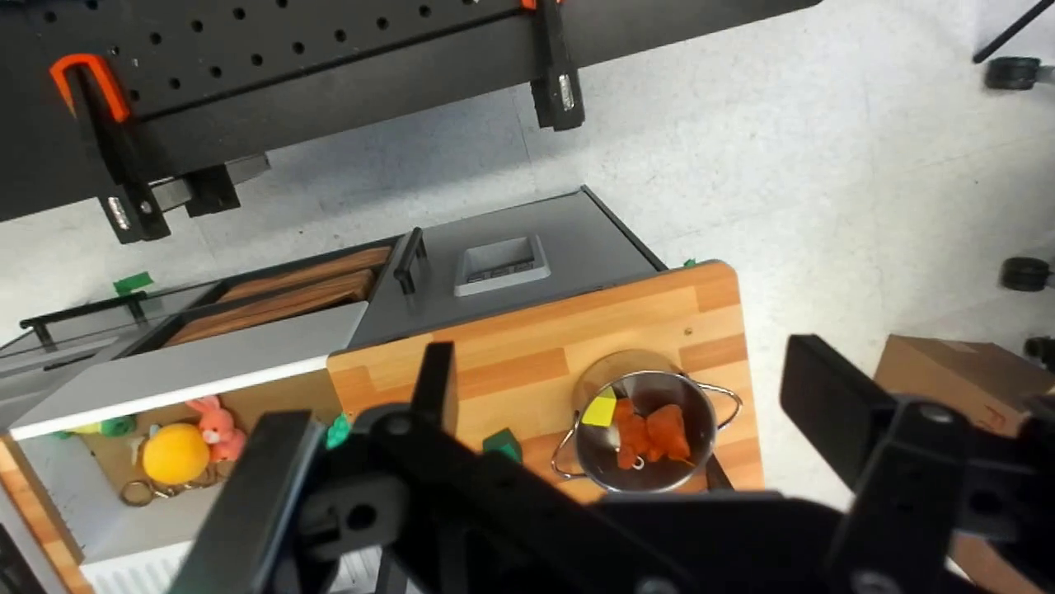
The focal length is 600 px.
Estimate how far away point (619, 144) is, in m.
1.027
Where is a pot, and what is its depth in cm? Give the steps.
Position in the image: (646, 380)
Opposite edges: (572, 395), (705, 463)
Apparent span = sqrt((705 - 572)^2 + (463 - 395)^2) = 149 px
Physical span: about 14.0 cm
Distance = focal length * physical span / apparent span = 600 * 14.0 / 149 = 56.4 cm
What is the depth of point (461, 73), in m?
0.365
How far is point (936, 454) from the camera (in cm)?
9.7
